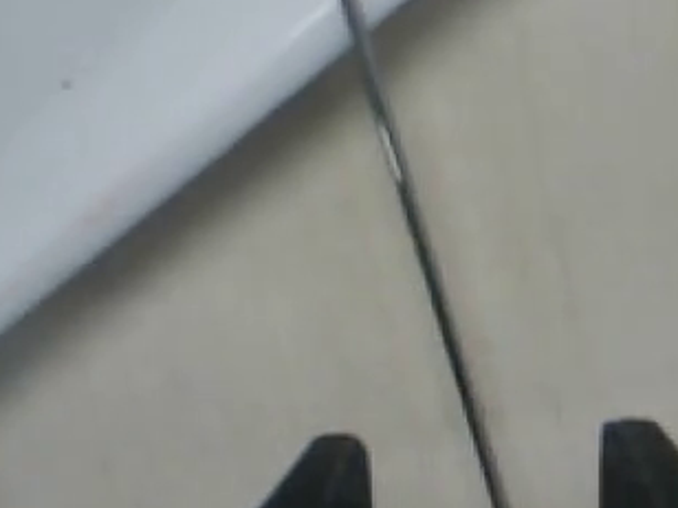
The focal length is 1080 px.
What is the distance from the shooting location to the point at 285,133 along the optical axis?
159 millimetres

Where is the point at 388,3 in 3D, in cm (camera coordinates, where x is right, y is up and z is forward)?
(0.7, 3.5, 15.2)

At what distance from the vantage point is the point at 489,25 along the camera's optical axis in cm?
15.6

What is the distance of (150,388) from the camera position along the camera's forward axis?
0.546ft

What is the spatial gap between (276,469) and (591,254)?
5.8 centimetres

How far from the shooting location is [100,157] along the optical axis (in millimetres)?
157

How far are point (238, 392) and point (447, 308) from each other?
34 mm

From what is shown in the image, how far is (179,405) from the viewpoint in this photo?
6.58 inches

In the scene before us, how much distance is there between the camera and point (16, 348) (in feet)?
0.542

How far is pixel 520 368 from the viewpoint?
0.167 meters

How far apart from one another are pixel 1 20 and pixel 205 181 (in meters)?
0.034

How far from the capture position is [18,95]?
0.156 metres

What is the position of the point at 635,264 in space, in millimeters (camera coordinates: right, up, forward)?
(46, -2, 163)

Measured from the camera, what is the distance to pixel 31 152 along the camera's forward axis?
0.157 meters

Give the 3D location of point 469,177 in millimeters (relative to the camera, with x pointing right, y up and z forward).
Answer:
(19, 11, 160)

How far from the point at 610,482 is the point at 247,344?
0.072 metres

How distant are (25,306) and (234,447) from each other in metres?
0.037

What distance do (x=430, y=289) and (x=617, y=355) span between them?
0.032 metres
